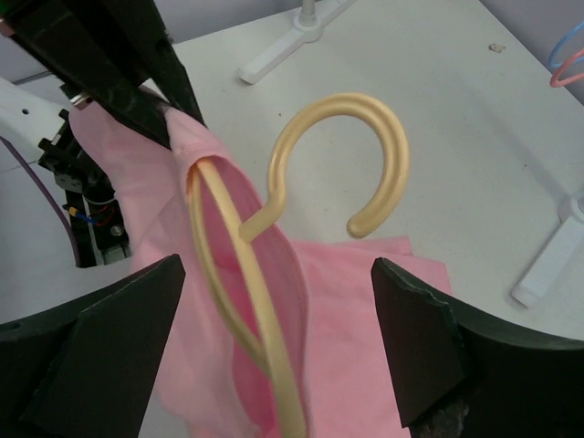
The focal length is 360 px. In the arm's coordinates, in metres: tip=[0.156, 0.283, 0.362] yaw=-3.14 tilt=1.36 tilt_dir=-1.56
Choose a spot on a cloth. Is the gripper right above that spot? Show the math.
Cloth: at (323, 276)
Spot straight below the gripper: (293, 359)
Gap right in the picture ≈ 0.040 m
Gap up in the picture ≈ 0.110 m
Picture right, in the arm's axes = (cos(yaw), sin(yaw)) = (cos(-3.14), sin(-3.14)) = (-1.000, -0.002)
Picture up, in the arm's axes = (-sin(yaw), cos(yaw)) = (0.002, -1.000)
Move = gap right * picture right + gap up * picture up = 0.040 * (-1.000, -0.002) + 0.110 * (0.002, -1.000) = (-0.040, -0.110) m
Target = tip + move = (0.156, 0.283) + (-0.040, -0.110) = (0.116, 0.173) m
Length of the move = sqrt((-0.040)^2 + (-0.110)^2) = 0.117 m
Lined up (within 0.02 m)? 0.117 >= 0.02, so no
